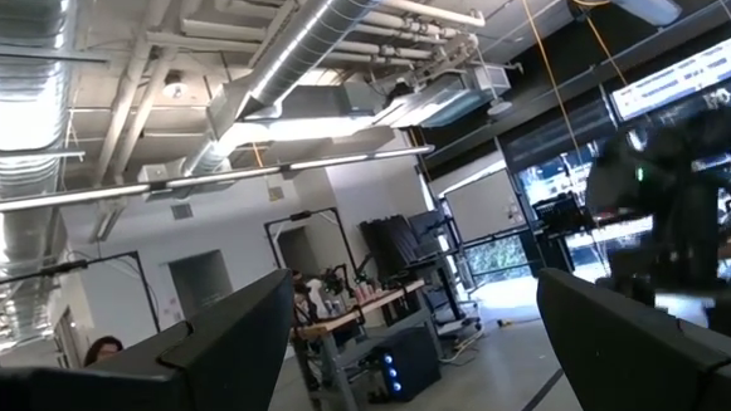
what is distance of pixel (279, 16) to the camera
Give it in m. 2.57 m
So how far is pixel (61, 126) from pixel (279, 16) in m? 1.38 m
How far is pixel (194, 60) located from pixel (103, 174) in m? 1.52 m
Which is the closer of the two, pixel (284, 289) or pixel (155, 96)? pixel (284, 289)
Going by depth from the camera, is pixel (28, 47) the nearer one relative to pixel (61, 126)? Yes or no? yes
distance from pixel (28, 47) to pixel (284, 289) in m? 2.20 m
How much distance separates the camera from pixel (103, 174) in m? 3.55 m
